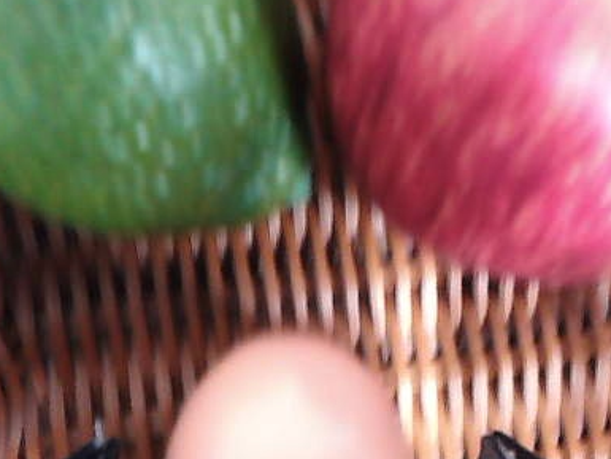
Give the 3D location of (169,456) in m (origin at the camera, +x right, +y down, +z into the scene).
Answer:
(-0.022, 0.036, 0.112)

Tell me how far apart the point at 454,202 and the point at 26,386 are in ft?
0.300

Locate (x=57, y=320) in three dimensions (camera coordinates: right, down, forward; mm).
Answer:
(-47, 17, 137)

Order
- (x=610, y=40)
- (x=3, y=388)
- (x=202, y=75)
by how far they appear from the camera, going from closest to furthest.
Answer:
(x=610, y=40)
(x=202, y=75)
(x=3, y=388)

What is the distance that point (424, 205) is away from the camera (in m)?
0.096

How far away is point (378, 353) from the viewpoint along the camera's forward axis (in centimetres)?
14.3

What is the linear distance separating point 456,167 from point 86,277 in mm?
81

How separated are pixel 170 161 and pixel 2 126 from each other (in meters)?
0.021

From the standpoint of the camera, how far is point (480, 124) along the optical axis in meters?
0.081

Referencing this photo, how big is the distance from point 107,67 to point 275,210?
0.120 ft

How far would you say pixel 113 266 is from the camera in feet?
0.456

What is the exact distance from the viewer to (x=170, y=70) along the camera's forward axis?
0.307 feet

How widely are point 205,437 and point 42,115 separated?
0.051m

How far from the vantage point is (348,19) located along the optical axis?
0.092 m

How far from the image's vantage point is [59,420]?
13.7 centimetres

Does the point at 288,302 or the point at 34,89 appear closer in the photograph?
the point at 34,89

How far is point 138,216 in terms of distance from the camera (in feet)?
0.344

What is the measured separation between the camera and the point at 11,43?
0.088 metres

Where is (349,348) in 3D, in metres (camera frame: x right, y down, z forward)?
(0.009, 0.024, 0.142)

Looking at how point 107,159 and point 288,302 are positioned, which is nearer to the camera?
point 107,159

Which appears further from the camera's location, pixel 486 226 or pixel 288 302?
pixel 288 302

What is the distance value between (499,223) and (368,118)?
0.021 meters

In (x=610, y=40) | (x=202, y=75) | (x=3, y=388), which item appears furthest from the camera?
(x=3, y=388)
